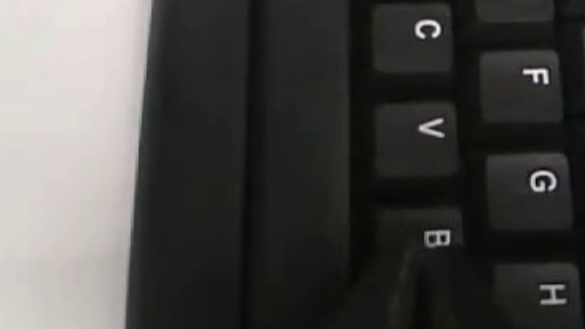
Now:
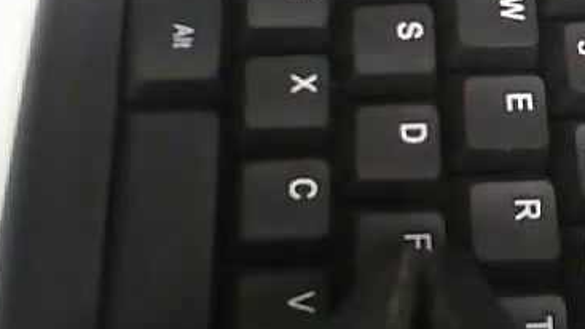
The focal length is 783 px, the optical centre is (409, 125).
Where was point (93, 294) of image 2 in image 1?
[240, 122]
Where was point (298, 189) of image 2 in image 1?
[423, 29]
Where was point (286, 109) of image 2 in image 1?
out of view
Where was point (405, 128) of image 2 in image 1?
out of view
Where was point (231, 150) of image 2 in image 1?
out of view
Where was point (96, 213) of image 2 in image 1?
[238, 52]
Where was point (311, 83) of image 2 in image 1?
out of view
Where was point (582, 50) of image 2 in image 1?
out of view
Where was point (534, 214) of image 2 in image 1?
out of view
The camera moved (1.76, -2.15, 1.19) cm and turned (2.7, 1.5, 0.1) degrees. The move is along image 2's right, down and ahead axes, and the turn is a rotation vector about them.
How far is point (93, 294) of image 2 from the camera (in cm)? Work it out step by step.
In image 1: (240, 122)
Lens distortion: small
With the camera's turn undone = (240, 122) rotated by (-2.7, -1.5, -0.1) degrees = (218, 159)
Disparity in y = 159 − 294 = -135 px
Pixels from centre = 159 − 125 = 34 px
Depth = (focal length × move down − pixels from centre × move ahead) / disparity = (783 × (-2.15) − 34 × 1.19) / (-135) = (-1683.45 − 40.46) / (-135) = -1723.91 / (-135) = 12.8 cm
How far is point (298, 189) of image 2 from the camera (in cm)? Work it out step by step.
In image 1: (423, 29)
Lens distortion: small
With the camera's turn undone = (423, 29) rotated by (-2.7, -1.5, -0.1) degrees = (402, 66)
Disparity in y = 66 − 189 = -123 px
Pixels from centre = 66 − 125 = -59 px
Depth = (focal length × move down − pixels from centre × move ahead) / disparity = (783 × (-2.15) − (-59) × 1.19) / (-123) = (-1683.45 − (-70.21)) / (-123) = -1613.24 / (-123) = 13.1 cm
